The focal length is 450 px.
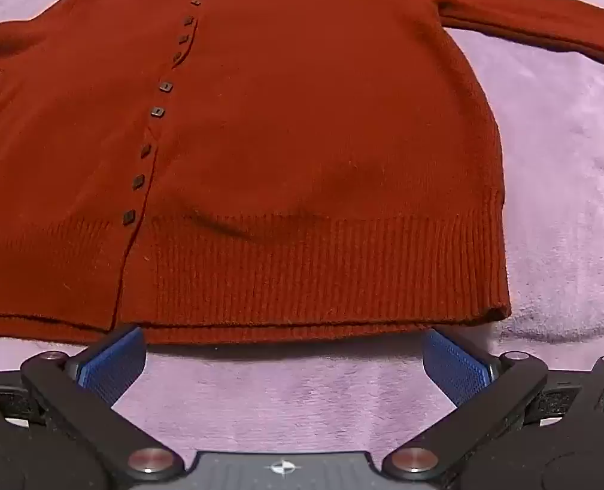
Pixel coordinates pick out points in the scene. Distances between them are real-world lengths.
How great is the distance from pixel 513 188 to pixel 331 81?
15.6cm

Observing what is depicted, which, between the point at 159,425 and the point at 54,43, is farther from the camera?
the point at 54,43

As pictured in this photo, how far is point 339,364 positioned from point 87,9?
0.506m

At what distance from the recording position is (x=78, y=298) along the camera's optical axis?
250 mm

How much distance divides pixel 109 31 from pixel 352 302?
0.389 meters

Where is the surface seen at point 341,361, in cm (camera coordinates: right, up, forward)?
(2.1, -6.2, 23.0)

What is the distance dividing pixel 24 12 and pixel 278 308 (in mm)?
638

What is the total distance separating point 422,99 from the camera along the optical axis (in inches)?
11.79

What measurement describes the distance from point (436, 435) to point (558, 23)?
434mm

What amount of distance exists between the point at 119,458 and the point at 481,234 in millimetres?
204

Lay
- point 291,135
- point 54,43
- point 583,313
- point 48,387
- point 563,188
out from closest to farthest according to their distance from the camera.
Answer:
point 48,387, point 583,313, point 563,188, point 291,135, point 54,43

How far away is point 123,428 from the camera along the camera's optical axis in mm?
63

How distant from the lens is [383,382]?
22.3cm

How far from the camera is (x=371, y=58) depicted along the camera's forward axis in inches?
13.00

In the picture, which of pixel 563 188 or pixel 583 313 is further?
pixel 563 188

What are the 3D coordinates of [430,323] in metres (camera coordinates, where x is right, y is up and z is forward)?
(0.065, -0.040, 0.217)

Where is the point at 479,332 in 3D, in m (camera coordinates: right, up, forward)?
(0.093, -0.046, 0.219)

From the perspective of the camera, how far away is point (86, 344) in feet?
0.799

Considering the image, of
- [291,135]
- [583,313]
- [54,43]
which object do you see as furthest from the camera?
[54,43]

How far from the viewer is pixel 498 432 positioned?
6.4 cm

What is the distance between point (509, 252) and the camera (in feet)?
0.753

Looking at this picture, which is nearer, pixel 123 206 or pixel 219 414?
pixel 219 414

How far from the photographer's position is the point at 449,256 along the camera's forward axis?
0.747ft
